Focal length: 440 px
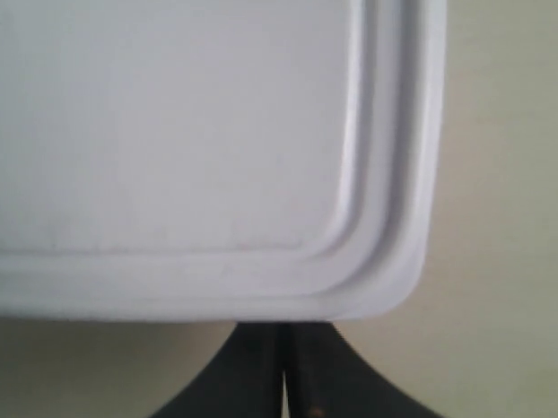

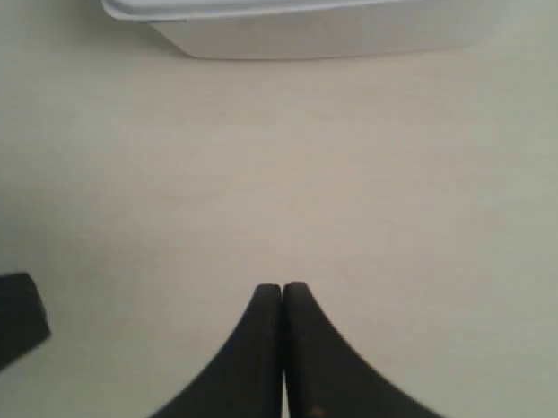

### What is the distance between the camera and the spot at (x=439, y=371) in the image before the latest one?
15.1 centimeters

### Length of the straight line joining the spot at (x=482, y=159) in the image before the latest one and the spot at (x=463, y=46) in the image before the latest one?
3.6 centimeters

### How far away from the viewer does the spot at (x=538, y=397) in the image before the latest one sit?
14.5 centimeters

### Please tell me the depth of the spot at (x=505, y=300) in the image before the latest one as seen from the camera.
14.4 centimeters

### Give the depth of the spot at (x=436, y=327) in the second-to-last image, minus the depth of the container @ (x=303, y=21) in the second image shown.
-2.9 centimeters

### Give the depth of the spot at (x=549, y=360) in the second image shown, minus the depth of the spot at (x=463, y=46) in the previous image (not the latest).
4.5 centimeters

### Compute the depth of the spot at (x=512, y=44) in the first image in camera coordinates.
13.7 centimeters

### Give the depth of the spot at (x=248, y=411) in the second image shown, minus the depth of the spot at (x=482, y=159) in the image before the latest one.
-7.7 centimeters

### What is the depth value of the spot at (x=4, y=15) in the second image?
29.8 centimeters

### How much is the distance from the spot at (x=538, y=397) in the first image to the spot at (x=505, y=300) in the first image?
3.2 centimeters

